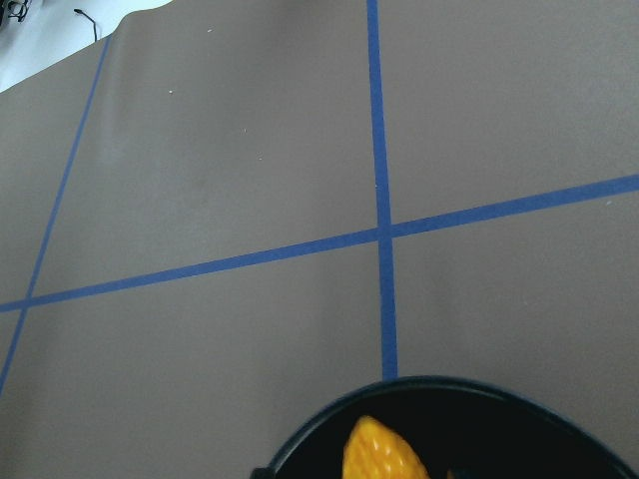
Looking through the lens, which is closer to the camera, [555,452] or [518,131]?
[555,452]

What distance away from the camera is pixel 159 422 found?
34.8cm

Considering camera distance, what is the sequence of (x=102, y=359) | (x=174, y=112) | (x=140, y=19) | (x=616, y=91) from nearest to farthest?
(x=616, y=91) < (x=102, y=359) < (x=174, y=112) < (x=140, y=19)

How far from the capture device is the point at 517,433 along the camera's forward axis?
0.201 meters

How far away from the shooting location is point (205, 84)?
0.491 metres

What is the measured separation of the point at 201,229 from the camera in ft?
1.338

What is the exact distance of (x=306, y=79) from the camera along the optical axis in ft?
1.369

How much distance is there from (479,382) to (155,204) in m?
0.341

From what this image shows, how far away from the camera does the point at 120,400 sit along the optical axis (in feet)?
1.230

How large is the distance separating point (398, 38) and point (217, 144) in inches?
7.50

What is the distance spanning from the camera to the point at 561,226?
0.871 ft

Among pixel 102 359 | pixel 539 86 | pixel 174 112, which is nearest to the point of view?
pixel 539 86

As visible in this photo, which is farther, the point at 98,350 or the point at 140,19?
the point at 140,19

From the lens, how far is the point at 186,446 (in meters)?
0.328

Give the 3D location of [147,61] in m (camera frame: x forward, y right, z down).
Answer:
(0.562, -0.210, -0.216)

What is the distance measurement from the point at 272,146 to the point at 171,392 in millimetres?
219

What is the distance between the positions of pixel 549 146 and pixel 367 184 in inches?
4.80

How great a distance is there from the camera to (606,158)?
0.268 metres

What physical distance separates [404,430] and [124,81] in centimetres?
53.8

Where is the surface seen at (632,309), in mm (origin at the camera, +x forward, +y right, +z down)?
(233, 159, 37)

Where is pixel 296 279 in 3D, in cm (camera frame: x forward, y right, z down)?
(33.9, -1.7, 3.1)

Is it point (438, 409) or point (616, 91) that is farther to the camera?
point (616, 91)

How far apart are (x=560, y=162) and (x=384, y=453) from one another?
0.202 m
